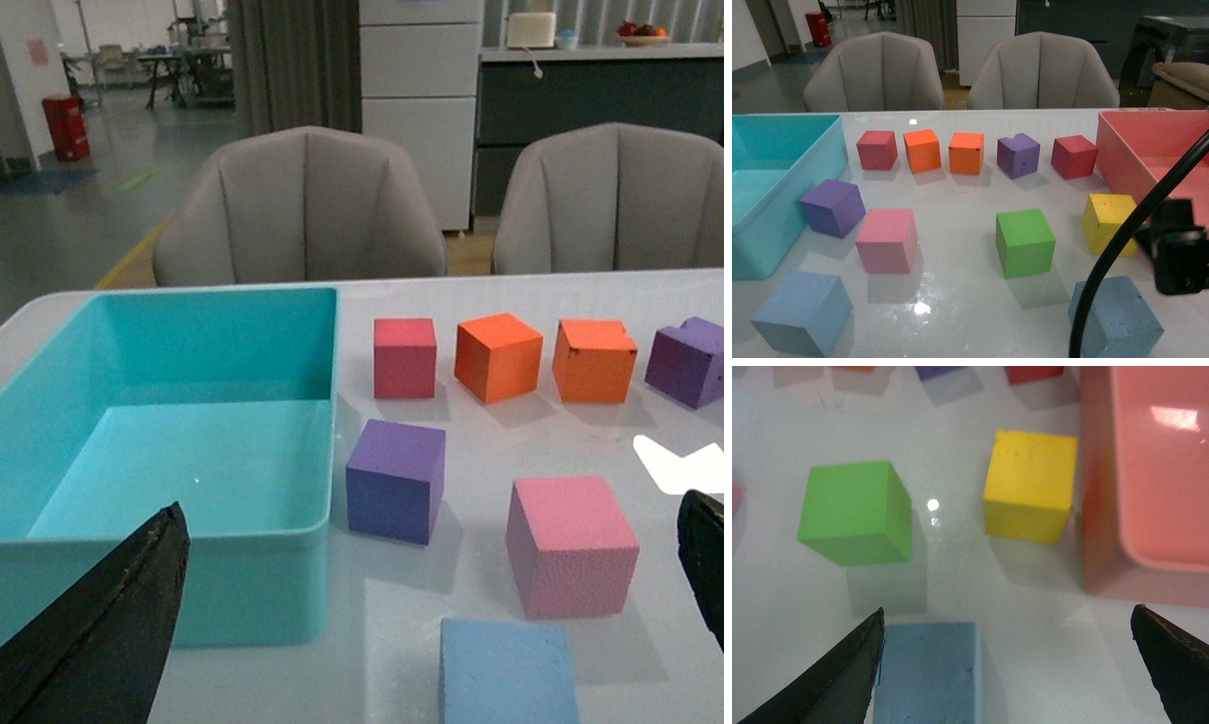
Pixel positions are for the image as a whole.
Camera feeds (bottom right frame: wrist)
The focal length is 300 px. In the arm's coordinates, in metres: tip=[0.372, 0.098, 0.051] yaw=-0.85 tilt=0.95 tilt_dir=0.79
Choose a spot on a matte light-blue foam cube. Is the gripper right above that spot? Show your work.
Matte light-blue foam cube: pixel (928, 675)
Where the gripper would land: (997, 653)
Error right in the image ≈ -0.038 m
Error up in the image ≈ -0.017 m
Image right, in the arm's axes = (cos(yaw), sin(yaw)) = (cos(-0.85), sin(-0.85)) = (0.660, -0.751)
Image up, in the arm's axes = (-sin(yaw), cos(yaw)) = (0.751, 0.660)
Move = error right × image right + error up × image up = -0.038 × (0.660, -0.751) + (-0.017) × (0.751, 0.660) = (-0.038, 0.017) m
New position = tip + move = (0.372, 0.098) + (-0.038, 0.017) = (0.334, 0.115) m
Length of the move = √((-0.038)² + 0.017²) = 0.042 m
Lined up (within 0.02 m)? 0.042 ≥ 0.02, so no
